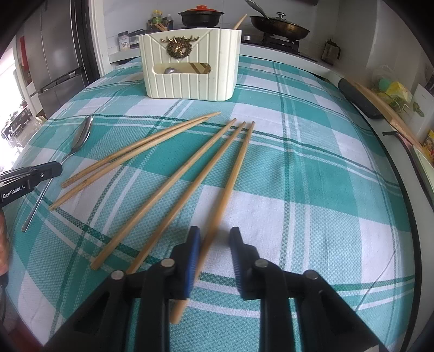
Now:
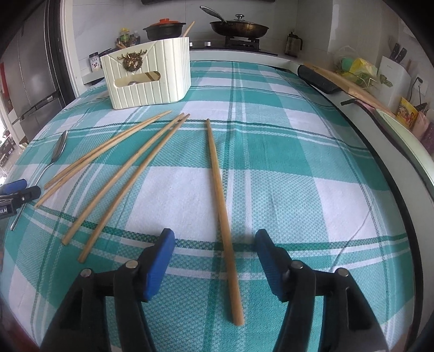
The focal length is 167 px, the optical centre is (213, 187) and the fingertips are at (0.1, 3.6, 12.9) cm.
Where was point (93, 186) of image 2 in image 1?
[128, 198]
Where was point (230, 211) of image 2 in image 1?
[291, 252]
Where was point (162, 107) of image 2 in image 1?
[208, 105]
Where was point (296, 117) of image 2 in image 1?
[344, 143]
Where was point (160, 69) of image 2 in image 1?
[212, 62]
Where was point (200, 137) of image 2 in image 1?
[258, 154]
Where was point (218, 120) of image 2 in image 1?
[273, 135]
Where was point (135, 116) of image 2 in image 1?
[176, 111]
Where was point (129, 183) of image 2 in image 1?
[180, 204]
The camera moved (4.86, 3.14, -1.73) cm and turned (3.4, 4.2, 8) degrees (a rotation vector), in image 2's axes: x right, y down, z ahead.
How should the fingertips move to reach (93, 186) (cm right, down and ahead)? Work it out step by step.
In image 1: (128, 198)
Lens distortion: significant, but it mostly cancels in the depth
With the camera's turn undone = (128, 198) rotated by (-3.4, -4.2, -8) degrees = (114, 222)
Parallax in y = 222 - 186 = 36 px
Pixels from centre = 222 - 187 = 35 px
Depth = (focal length × move down - pixels from centre × move ahead) / parallax = (167 × 3.14 - 35 × (-1.73)) / 36 = (524.38 - (-60.55)) / 36 = 584.93 / 36 = 16.2 cm
Right of the camera ≈ -14.4 cm
Down from the camera ≈ -0.1 cm
Offset = (right, down, depth) - fingertips = (-14.4, -0.1, 16.2) - (0.1, 3.6, 12.9) = (-14.5, -3.7, 3.3) cm
Between the fingers? no
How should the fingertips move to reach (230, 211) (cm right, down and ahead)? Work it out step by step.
In image 1: (291, 252)
Lens distortion: too large to triangulate
Estimated depth ≈ 13.9 cm
Right of the camera = (x - centre x) × depth / focal length = (230 - 213) × 13.9 / 167 = 1.4 cm
Down from the camera = (y - centre y) × depth / focal length = (211 - 187) × 13.9 / 167 = 2.0 cm
Offset = (right, down, depth) - fingertips = (1.4, 2.0, 13.9) - (0.1, 3.6, 12.9) = (1.3, -1.6, 1.0) cm
Between the fingers? maybe
